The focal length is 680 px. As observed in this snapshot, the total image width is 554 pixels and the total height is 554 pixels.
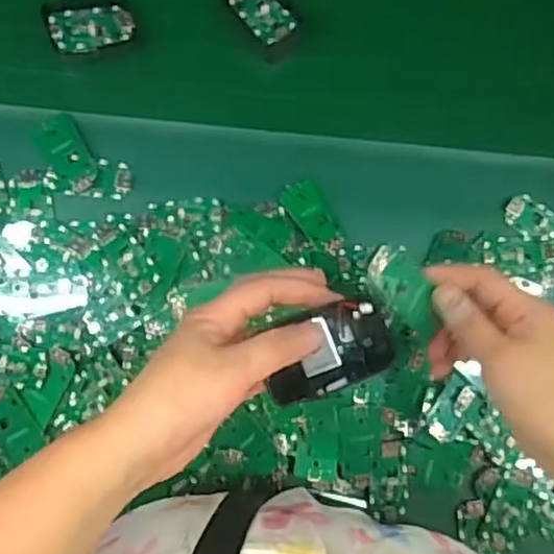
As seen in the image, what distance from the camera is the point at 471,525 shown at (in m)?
0.544

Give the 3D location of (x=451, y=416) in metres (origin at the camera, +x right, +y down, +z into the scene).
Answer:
(0.135, 0.108, 0.526)

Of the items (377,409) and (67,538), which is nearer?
(67,538)

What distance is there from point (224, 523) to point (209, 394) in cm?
10.0

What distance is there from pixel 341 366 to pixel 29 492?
0.161 m

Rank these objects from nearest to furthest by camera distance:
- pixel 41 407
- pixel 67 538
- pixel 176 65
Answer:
pixel 67 538
pixel 41 407
pixel 176 65

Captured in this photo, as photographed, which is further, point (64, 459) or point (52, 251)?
point (52, 251)

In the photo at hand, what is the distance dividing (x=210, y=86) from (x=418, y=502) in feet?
2.163

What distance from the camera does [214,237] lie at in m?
0.519

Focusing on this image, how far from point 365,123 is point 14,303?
0.631m

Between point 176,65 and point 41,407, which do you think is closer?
point 41,407

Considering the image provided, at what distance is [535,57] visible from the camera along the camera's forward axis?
102.2cm

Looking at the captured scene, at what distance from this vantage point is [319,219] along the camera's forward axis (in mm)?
543

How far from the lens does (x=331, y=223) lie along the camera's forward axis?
1.788 ft

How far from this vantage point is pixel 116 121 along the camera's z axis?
1.776 feet

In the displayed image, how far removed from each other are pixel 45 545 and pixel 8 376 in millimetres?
231

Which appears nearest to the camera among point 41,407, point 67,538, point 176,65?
point 67,538

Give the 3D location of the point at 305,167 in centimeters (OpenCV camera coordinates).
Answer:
(2.3, -8.9, 54.8)

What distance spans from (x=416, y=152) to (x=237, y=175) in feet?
0.487

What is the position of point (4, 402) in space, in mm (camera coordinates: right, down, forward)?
(-201, 92, 510)

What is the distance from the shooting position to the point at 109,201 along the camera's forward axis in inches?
21.18

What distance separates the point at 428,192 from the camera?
1.828ft

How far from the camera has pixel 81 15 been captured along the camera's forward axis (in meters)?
0.532
